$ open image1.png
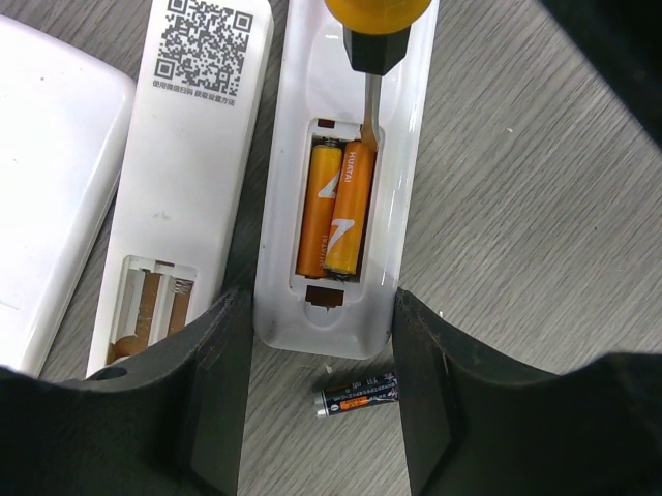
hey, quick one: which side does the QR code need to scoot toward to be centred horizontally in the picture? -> right
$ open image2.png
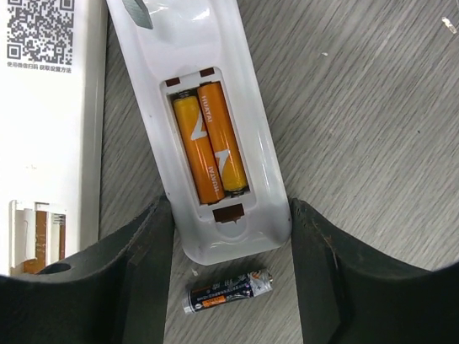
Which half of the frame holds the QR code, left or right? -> left
